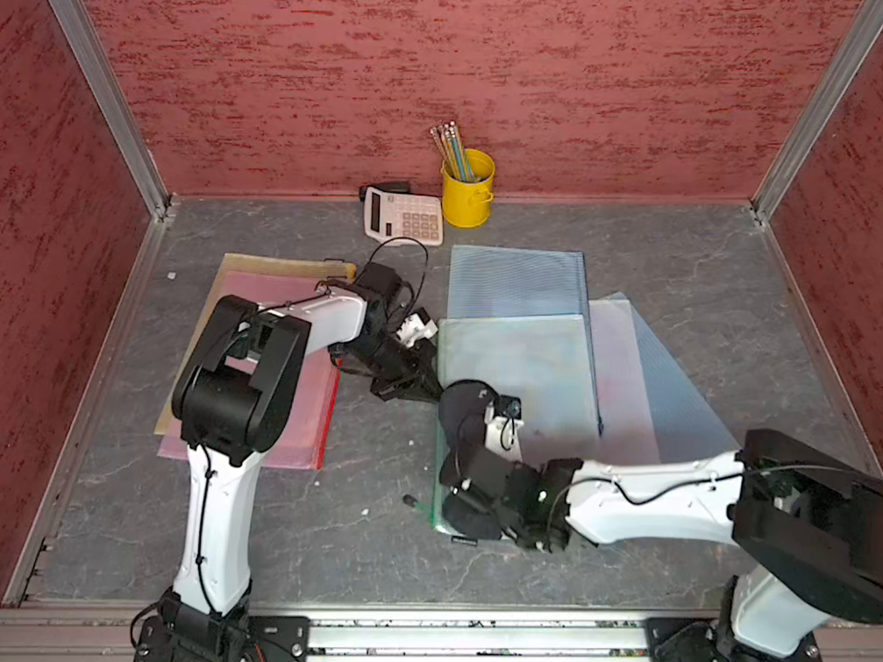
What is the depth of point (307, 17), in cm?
96.9
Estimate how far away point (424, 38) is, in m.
0.990
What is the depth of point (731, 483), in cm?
48.9
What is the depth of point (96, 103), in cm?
105.6
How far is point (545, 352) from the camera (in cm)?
103.7
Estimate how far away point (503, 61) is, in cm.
101.8
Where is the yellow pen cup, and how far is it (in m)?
(467, 193), 1.136 m
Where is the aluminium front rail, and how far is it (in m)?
(371, 658), 0.765 m
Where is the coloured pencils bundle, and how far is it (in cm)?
(445, 138), 109.8 cm
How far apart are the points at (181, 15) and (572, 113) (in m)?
0.647
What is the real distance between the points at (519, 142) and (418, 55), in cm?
25.5
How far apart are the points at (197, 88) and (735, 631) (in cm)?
105.8
